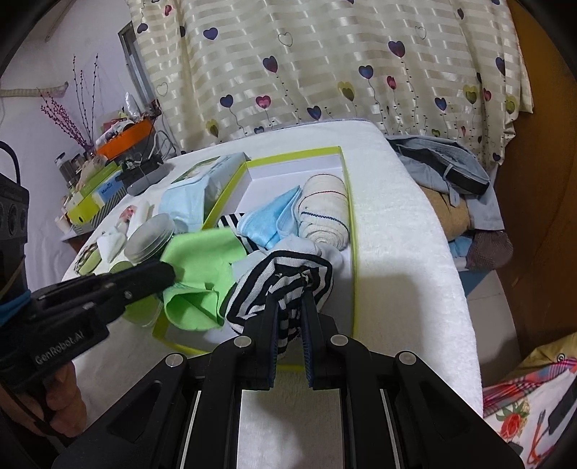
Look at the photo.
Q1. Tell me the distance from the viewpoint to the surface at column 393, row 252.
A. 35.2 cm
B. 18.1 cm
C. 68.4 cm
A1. B.

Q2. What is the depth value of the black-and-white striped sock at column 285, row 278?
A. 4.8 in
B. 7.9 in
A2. A.

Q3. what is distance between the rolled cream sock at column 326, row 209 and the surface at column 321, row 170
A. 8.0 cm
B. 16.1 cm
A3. B.

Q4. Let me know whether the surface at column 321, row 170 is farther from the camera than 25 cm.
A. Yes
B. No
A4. A.

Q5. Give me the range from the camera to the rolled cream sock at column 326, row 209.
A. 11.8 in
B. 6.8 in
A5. B.

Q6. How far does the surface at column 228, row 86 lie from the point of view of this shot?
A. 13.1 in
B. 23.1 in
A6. B.

